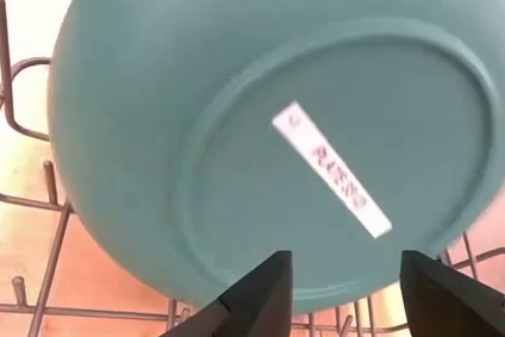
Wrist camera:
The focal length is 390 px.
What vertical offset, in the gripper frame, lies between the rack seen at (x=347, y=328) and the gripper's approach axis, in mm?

146 millimetres down

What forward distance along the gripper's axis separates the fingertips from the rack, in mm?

153 millimetres

